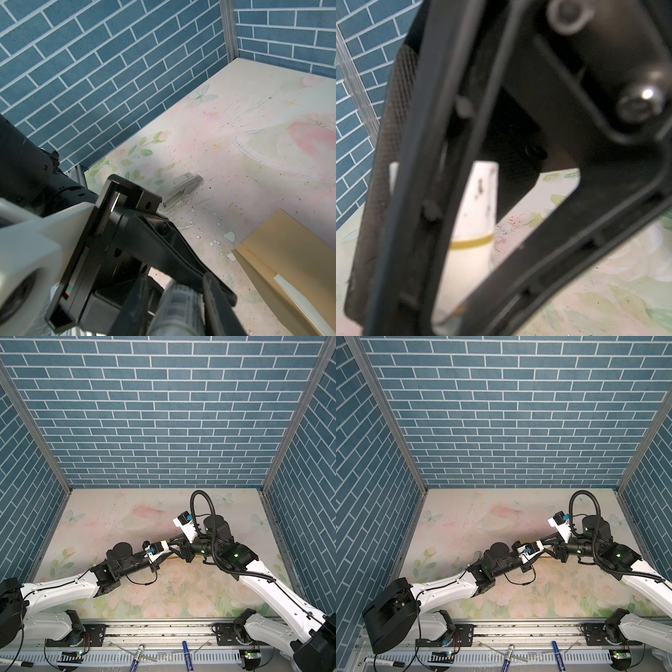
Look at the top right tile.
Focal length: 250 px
> What's the camera's distance to the point at (636, 277)?
Roughly 361 millimeters
> What's the camera's distance to the point at (340, 62)?
Roughly 626 millimeters
> What's the camera's distance to the point at (606, 334)?
Roughly 301 millimeters
> What's the camera's distance to the point at (606, 333)?
Roughly 302 millimeters
> What's the camera's distance to the point at (392, 12)?
Roughly 571 millimeters
> What's the camera's distance to the point at (633, 299)?
Roughly 335 millimeters
